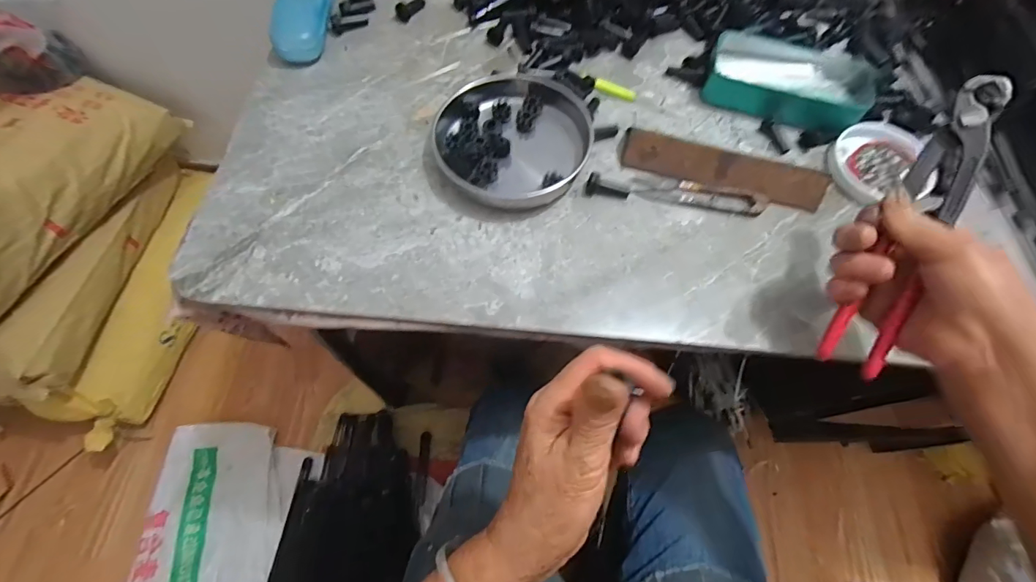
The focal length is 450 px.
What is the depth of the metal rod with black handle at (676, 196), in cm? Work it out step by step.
Endpoints: (586, 181), (767, 206)
Actual size ≈ 16.3 cm
Size in pixels = √((767 − 586)² + (206 − 181)²) = 183 px
Distance = focal length × actual size / size in pixels = 450 × 16.3 / 183 = 40.1 cm
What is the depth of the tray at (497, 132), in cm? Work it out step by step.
Endpoints: (428, 139), (593, 139)
Actual size ≈ 15.0 cm
Size in pixels = 593 − 428 = 165 px
Distance = focal length × actual size / size in pixels = 450 × 15.0 / 165 = 40.9 cm
